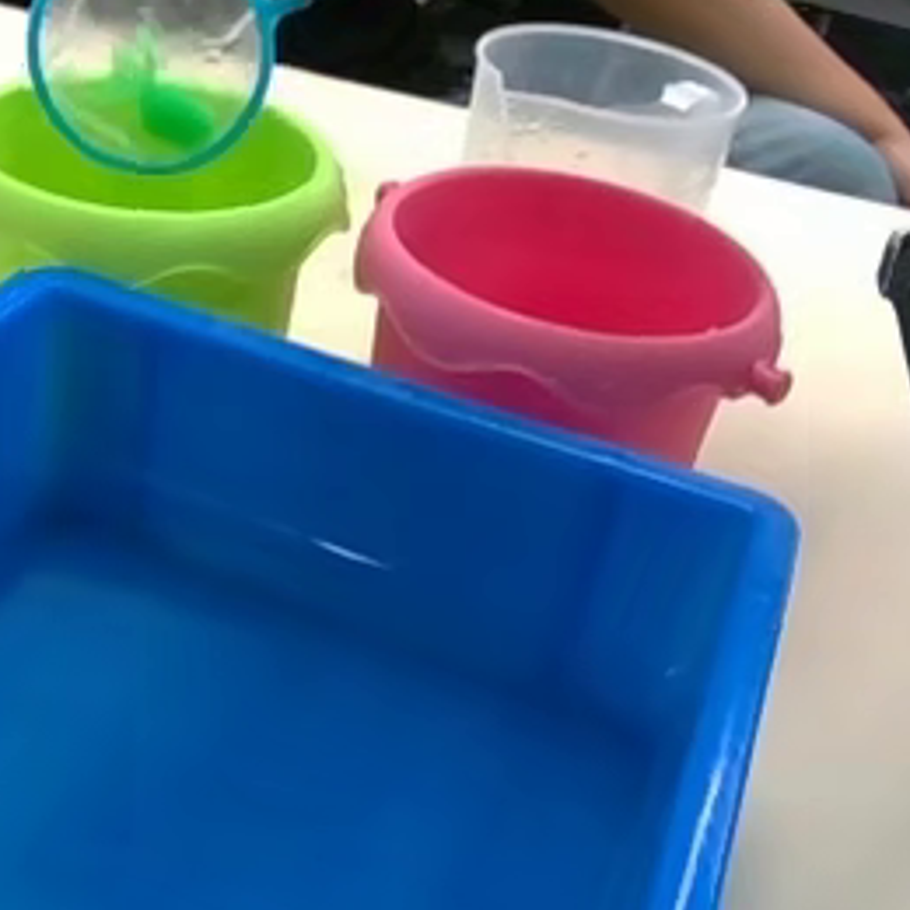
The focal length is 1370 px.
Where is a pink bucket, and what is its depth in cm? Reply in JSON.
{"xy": [596, 292], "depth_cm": 39.3}
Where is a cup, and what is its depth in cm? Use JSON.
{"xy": [215, 236], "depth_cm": 34.1}
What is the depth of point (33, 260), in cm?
33.6
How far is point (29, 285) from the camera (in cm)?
32.2
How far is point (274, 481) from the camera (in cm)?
33.0
